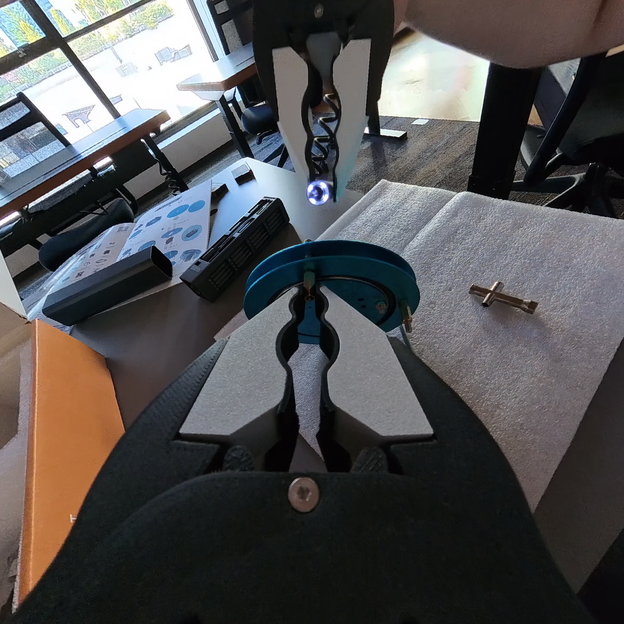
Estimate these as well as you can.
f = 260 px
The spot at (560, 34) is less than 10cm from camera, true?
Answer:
no
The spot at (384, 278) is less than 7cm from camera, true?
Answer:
no
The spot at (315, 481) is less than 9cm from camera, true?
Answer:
yes
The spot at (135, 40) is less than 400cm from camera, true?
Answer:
yes
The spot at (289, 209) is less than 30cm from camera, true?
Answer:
no
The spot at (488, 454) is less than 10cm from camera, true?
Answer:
yes
